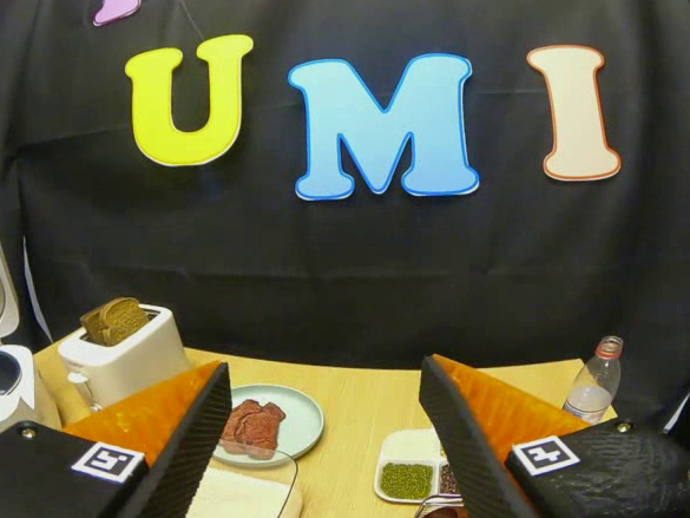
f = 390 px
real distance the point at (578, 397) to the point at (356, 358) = 473 mm
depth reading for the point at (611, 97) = 536 mm
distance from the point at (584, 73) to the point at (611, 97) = 77 mm
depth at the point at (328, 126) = 637 mm
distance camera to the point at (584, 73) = 531 mm
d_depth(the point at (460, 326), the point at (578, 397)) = 357 mm
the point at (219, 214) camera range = 711 mm
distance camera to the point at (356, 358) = 752 mm
